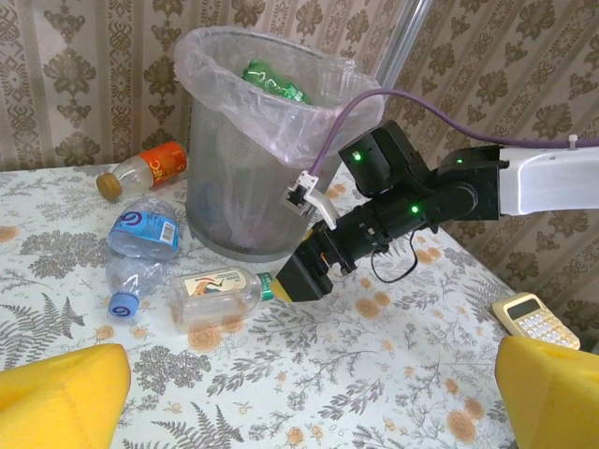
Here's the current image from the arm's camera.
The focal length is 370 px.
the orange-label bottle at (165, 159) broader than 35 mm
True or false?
True.

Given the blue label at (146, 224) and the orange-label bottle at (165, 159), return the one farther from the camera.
orange-label bottle

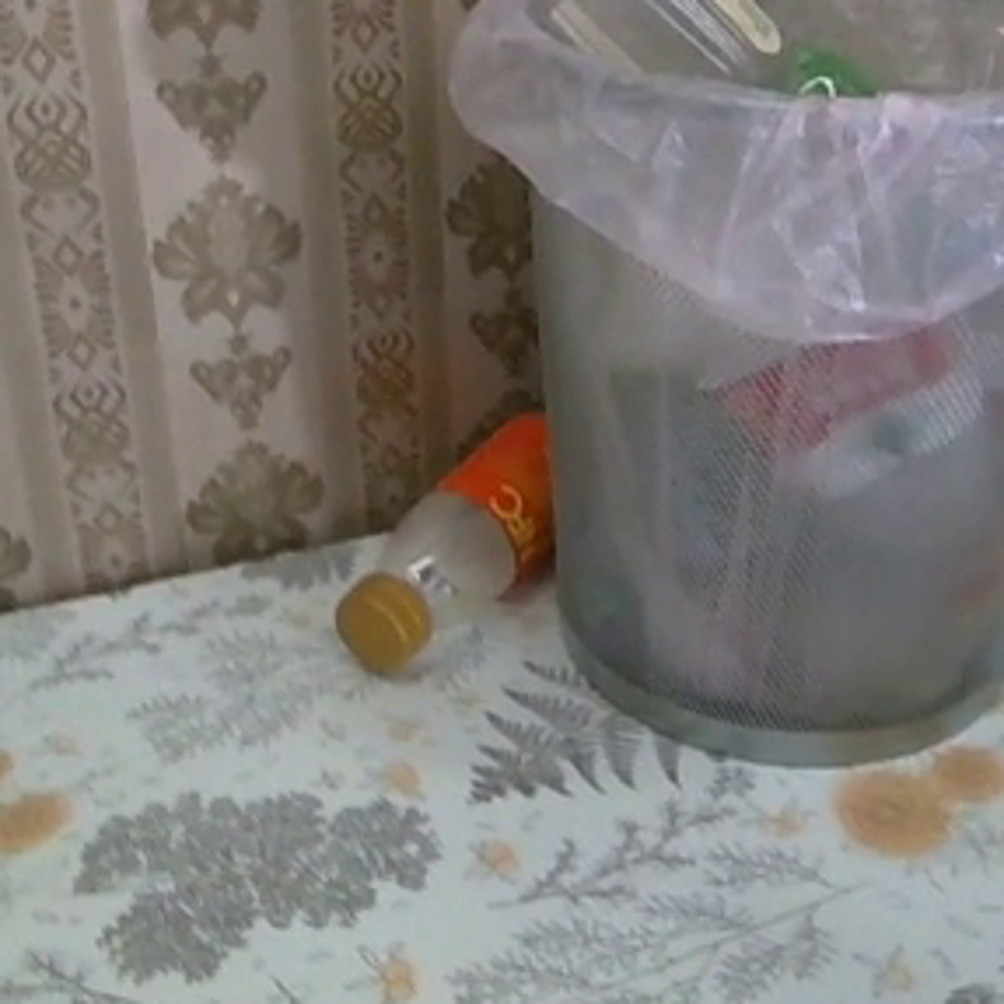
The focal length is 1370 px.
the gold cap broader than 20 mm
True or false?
True.

